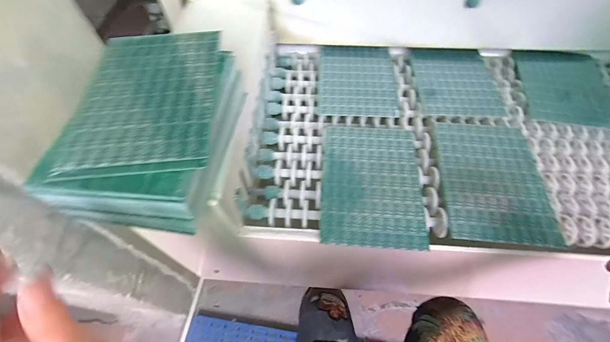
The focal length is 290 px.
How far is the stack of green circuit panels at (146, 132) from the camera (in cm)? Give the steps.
Edge pixels: (179, 33), (108, 222)
True span ≈ 23.0 cm
Span in the image = √((179 - 108)² + (222 - 33)²) = 202 px
Depth = focal length · true span / span in the image = 290 · 23.0 / 202 = 33.0 cm
